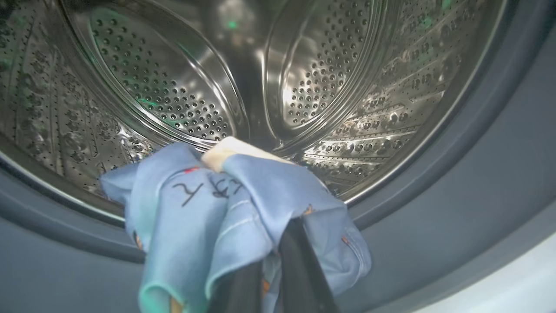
1. How far is the point at <408, 201> from where the picture was taken?
A. 21.0 cm
B. 13.8 cm
C. 32.0 cm
B
2. What's the distance from my viewpoint to the point at <399, 207>?
A. 28.3 cm
B. 14.0 cm
B
